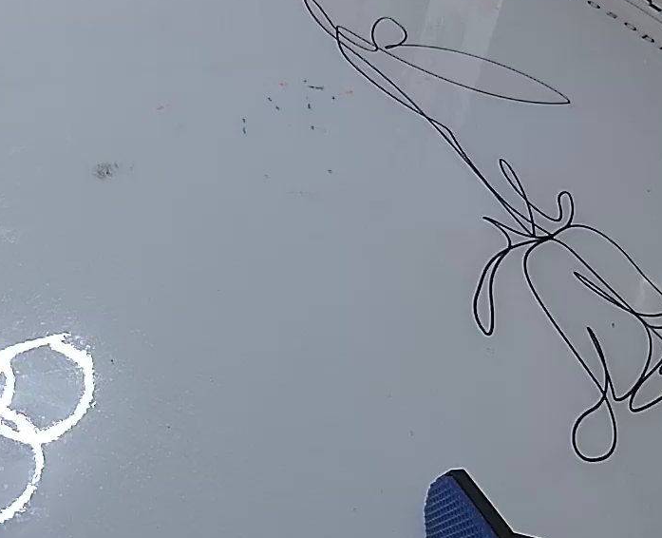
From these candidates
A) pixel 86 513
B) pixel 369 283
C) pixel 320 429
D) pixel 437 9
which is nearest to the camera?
pixel 86 513

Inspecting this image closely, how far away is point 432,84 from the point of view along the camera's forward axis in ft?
0.761

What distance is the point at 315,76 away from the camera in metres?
0.218

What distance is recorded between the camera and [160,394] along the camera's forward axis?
0.397 ft

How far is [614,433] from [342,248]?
90 mm

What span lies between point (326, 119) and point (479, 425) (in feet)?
0.381

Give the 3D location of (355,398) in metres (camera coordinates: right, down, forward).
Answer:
(0.006, 0.029, 0.131)

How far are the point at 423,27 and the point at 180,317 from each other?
20.6cm

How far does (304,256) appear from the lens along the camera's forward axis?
0.156 metres

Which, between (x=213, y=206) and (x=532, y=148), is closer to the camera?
(x=213, y=206)

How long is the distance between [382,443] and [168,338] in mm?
54

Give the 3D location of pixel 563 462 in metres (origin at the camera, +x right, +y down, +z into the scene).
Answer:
(0.059, 0.044, 0.130)

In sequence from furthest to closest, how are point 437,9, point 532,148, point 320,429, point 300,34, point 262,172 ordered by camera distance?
point 437,9, point 300,34, point 532,148, point 262,172, point 320,429

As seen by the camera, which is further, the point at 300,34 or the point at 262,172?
the point at 300,34

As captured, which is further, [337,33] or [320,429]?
[337,33]

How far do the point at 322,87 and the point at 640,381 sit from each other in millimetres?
148

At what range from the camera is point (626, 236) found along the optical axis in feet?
0.636

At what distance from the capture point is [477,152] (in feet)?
0.672

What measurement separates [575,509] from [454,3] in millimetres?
272

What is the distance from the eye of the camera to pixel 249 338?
0.135m

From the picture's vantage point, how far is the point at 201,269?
0.480 feet

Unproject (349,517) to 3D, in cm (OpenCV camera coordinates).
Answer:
(0.5, 5.0, 11.2)

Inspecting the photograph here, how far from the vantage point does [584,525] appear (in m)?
0.121
